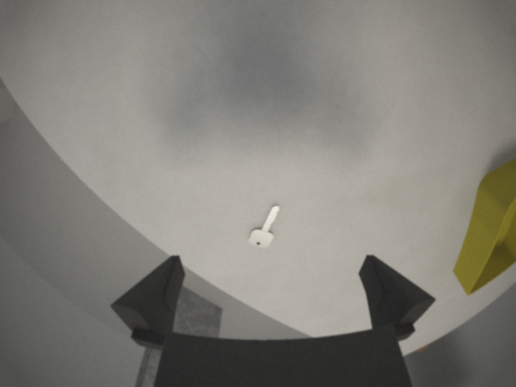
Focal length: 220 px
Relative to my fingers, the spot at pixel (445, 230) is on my right.
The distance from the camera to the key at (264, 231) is 20.2cm.
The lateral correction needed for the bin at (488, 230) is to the right.
